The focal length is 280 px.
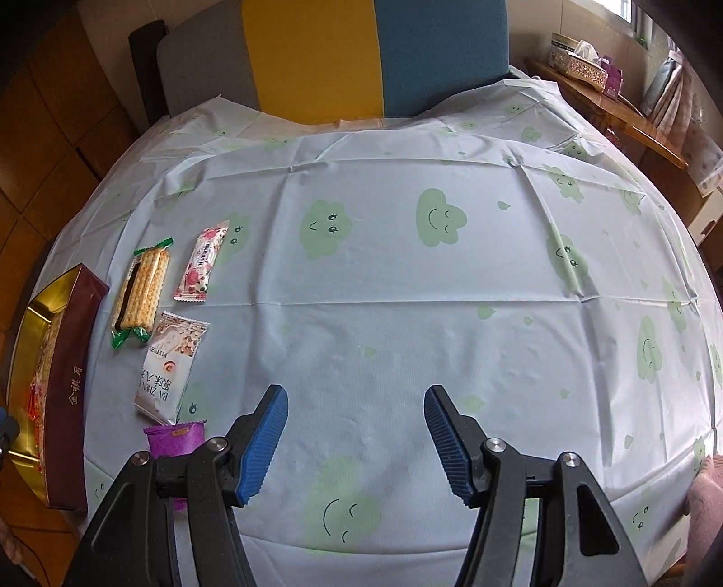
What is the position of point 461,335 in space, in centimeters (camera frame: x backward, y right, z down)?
(-17.4, 7.0, 1.3)

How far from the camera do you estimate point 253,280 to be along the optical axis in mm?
210

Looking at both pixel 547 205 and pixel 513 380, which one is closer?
pixel 513 380

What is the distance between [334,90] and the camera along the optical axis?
59.5 cm

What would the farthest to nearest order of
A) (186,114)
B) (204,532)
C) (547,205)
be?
(186,114) → (547,205) → (204,532)

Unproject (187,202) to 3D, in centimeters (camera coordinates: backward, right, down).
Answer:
(-26.8, -19.9, -13.5)

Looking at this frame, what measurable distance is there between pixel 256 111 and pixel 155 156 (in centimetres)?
37.8

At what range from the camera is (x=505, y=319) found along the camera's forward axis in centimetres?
17.4

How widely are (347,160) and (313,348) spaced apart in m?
0.205

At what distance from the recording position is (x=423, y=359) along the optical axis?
170 millimetres

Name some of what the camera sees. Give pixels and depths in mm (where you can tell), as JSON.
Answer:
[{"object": "floral bar", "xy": [204, 261], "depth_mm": 210}, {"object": "pale tablecloth", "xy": [384, 316], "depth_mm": 186}, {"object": "green-ended cracker pack", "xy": [142, 289], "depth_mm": 199}, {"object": "white packet", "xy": [169, 366], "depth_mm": 171}, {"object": "purple packet", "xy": [176, 440], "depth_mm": 136}, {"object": "tissue box", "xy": [579, 60]}]

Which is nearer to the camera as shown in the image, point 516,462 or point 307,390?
point 516,462

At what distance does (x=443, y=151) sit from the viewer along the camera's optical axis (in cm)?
25.7

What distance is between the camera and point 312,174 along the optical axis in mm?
258

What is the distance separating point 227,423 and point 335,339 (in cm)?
9.4

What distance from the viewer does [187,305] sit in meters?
0.207

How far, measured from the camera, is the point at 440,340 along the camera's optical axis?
0.572 feet

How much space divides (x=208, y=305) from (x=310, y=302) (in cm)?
8.9
